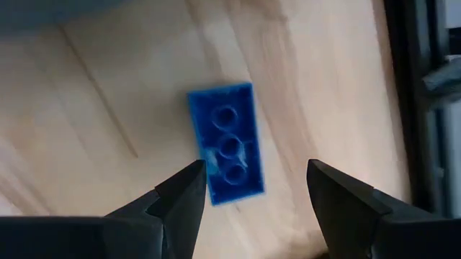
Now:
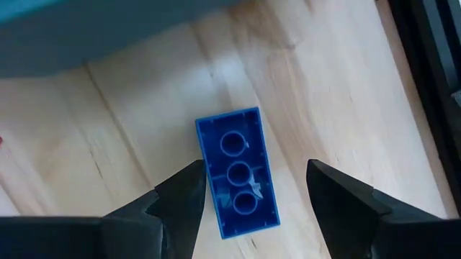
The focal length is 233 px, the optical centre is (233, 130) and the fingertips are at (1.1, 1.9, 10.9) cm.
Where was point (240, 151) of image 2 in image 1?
[232, 126]
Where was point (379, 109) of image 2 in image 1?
[358, 86]
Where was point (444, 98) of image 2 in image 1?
[415, 79]
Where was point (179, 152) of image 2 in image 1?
[167, 121]
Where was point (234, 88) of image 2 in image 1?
[225, 59]
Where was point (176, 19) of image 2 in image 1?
out of view
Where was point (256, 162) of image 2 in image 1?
[246, 137]
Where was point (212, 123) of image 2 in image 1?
[205, 97]
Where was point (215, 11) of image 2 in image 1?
out of view
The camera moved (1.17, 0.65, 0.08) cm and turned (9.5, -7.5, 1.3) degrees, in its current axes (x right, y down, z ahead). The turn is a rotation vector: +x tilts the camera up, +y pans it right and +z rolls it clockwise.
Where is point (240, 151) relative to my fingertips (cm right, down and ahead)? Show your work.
In image 1: (232, 126)
Lens distortion: small
Without the rotation = (232, 126) rotated by (-9.5, 7.5, -1.3) degrees = (263, 165)
Shift in x = 263 - 240 = 23 px
Pixels from centre = 263 - 233 = 30 px
Depth = (focal length * move right - pixels from centre * move ahead) / shift = (233 * 1.17 - 30 * 0.08) / 23 = (272.61 - 2.4) / 23 = 270.21 / 23 = 11.7 cm
Right of the camera = (x - centre x) * depth / focal length = (240 - 233) * 11.7 / 233 = 0.4 cm
Down from the camera = (y - centre y) * depth / focal length = (151 - 130) * 11.7 / 233 = 1.1 cm
From the fingertips = (right, down, depth) - fingertips = (0.4, 1.1, 11.7) - (1.1, 1.9, 10.9) = (-0.7, -0.8, 0.8) cm
Between the fingers? maybe
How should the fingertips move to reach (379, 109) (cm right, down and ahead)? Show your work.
In image 1: (358, 86)
Lens distortion: small
Without the rotation = (358, 86) rotated by (-9.5, 7.5, -1.3) degrees = (397, 120)
Shift in x = 397 - 379 = 18 px
Pixels from centre = 397 - 233 = 164 px
Depth = (focal length * move right - pixels from centre * move ahead) / shift = (233 * 1.17 - 164 * 0.08) / 18 = (272.61 - 13.12) / 18 = 259.49 / 18 = 14.4 cm
Right of the camera = (x - centre x) * depth / focal length = (379 - 233) * 14.4 / 233 = 9.0 cm
Down from the camera = (y - centre y) * depth / focal length = (109 - 130) * 14.4 / 233 = -1.3 cm
From the fingertips = (right, down, depth) - fingertips = (9.0, -1.3, 14.4) - (1.1, 1.9, 10.9) = (7.9, -3.2, 3.5) cm
Between the fingers? no
